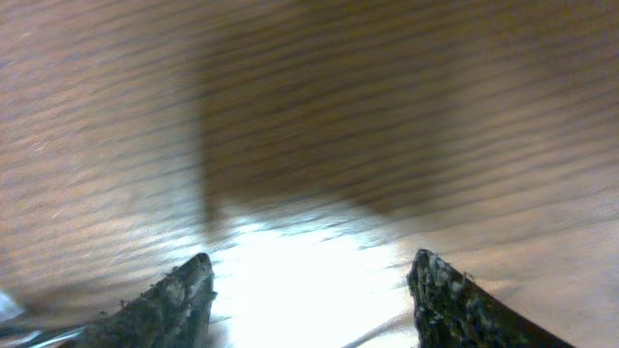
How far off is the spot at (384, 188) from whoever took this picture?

~11.7 centimetres

